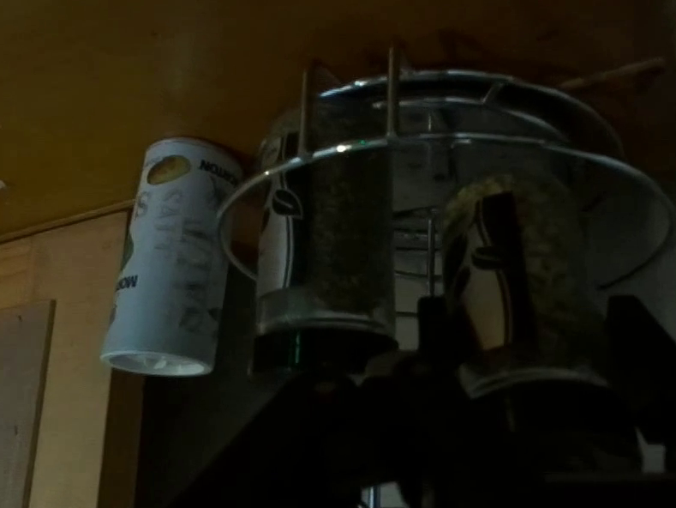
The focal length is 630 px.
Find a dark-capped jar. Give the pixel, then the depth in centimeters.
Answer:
(328, 229), 19.1 centimeters

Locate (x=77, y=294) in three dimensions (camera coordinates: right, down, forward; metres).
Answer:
(-0.130, 0.021, 0.338)

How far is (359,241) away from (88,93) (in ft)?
0.403

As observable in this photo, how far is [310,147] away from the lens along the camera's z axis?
19.3 centimetres

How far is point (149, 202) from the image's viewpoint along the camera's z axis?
26.8 cm

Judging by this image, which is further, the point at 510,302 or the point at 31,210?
the point at 31,210

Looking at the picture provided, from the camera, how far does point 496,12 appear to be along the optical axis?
0.187 metres

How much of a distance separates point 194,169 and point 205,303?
57 mm

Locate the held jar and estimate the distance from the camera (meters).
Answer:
[522,281], 0.150 meters

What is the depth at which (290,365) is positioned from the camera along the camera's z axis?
0.186 metres

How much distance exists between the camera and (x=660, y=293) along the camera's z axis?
281 mm

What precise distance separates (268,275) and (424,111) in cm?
7.1

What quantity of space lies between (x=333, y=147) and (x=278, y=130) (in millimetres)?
34

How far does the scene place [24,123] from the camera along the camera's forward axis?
26.6 centimetres

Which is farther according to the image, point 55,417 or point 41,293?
point 41,293

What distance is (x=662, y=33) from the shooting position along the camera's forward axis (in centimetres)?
18.9

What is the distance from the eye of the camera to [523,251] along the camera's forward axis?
0.514 ft

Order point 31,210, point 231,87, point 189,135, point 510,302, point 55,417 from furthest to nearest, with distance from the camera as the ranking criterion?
point 31,210 → point 55,417 → point 189,135 → point 231,87 → point 510,302

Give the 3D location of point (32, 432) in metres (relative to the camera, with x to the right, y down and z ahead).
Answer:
(-0.142, 0.084, 0.318)
